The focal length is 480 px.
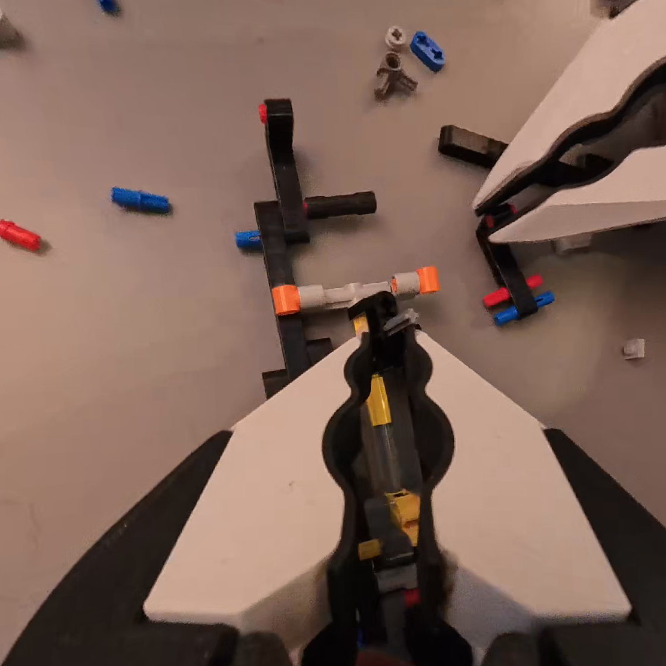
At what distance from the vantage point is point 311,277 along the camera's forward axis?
0.577ft

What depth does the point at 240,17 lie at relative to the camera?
0.190m

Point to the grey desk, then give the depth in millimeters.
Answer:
(3, 403), 150 millimeters

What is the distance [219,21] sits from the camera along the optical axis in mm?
188

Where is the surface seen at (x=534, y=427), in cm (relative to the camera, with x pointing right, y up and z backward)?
(4.0, -1.9, -8.9)

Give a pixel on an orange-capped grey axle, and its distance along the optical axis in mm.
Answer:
(354, 295), 165 mm

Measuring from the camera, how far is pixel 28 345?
154mm

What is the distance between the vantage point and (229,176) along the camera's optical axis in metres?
0.177

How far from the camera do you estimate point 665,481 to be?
0.619 ft

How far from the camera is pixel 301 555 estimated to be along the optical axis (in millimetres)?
68

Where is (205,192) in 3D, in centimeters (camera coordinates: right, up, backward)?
(-4.0, 4.4, -17.5)

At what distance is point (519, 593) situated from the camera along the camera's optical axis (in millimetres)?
58

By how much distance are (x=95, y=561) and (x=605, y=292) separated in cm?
20.8
